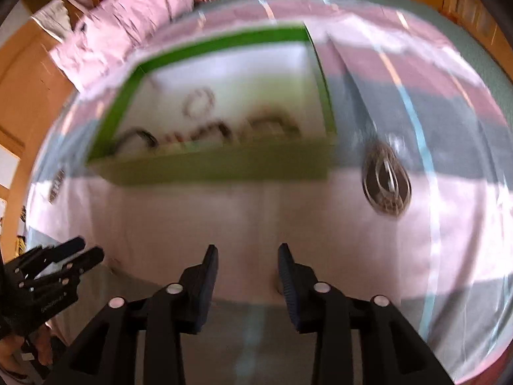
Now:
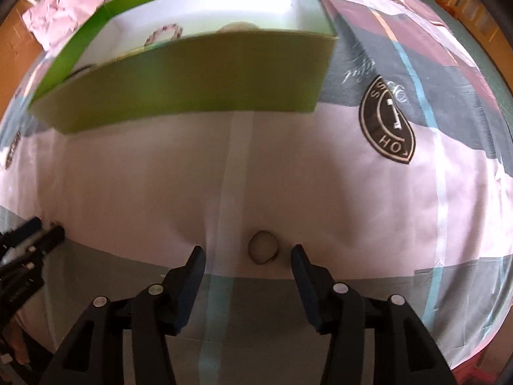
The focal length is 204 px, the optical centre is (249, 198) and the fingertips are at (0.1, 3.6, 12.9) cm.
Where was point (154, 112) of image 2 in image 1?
[196, 181]
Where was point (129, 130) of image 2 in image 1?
[176, 191]
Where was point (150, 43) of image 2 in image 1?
[187, 111]
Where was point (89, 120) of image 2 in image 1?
[139, 180]
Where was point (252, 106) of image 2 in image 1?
[274, 177]
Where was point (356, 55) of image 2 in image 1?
[361, 116]
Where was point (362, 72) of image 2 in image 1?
[365, 135]
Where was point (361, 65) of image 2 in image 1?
[364, 128]
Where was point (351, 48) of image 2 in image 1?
[358, 108]
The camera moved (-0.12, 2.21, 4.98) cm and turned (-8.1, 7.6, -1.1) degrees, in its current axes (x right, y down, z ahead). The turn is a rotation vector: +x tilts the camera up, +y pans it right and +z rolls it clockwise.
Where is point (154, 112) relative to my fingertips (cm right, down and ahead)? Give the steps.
Match in image 1: (196, 181)
Lens distortion: too large to triangulate
Estimated depth ~ 14.4 cm
Right of the camera ~ -7.8 cm
Down from the camera ~ -7.1 cm
Offset = (right, down, depth) - fingertips = (-7.8, -7.1, 14.4) - (0.1, 3.6, 12.9) = (-7.9, -10.7, 1.5) cm
Is that point where the fingertips would close? no
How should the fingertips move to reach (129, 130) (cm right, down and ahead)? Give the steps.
Match in image 1: (176, 191)
Lens distortion: too large to triangulate
Estimated depth ~ 15.0 cm
Right of the camera ~ -10.6 cm
Down from the camera ~ -6.1 cm
Offset = (right, down, depth) - fingertips = (-10.6, -6.1, 15.0) - (0.1, 3.6, 12.9) = (-10.7, -9.7, 2.1) cm
Is that point where the fingertips would close? no
